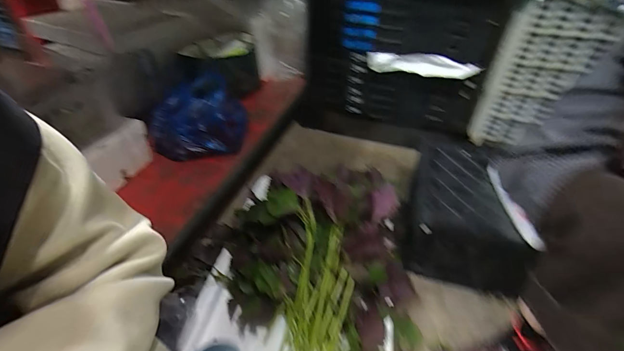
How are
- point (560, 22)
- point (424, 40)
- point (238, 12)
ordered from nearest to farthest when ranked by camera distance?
point (560, 22), point (424, 40), point (238, 12)

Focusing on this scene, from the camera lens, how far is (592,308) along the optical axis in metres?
0.407

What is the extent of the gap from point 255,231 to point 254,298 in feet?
0.543

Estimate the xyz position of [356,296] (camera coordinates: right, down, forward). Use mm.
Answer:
(103, 280, 696)

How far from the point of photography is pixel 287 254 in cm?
72.0

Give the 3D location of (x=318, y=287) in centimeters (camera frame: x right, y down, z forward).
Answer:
(1.5, 25.6, 68.8)

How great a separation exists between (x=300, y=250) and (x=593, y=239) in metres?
0.529

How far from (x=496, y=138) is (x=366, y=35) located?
0.572 metres

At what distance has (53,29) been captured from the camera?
872mm

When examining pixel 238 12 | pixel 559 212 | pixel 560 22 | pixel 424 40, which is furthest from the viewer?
pixel 238 12

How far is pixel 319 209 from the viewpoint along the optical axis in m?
0.763

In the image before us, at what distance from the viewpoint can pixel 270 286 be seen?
0.677 m

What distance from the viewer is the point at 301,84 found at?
3.904 feet

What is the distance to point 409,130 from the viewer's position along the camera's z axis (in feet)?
4.691

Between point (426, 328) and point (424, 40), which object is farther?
point (424, 40)

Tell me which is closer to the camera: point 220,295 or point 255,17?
point 220,295

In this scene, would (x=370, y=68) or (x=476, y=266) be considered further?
(x=370, y=68)

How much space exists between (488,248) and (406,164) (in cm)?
49.6

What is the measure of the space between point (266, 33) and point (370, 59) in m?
0.384

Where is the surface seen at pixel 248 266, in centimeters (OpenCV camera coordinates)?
(-15.1, 21.5, 71.3)

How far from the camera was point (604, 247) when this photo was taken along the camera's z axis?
1.337 feet

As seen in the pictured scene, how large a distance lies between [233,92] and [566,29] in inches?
38.94

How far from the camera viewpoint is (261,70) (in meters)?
1.169
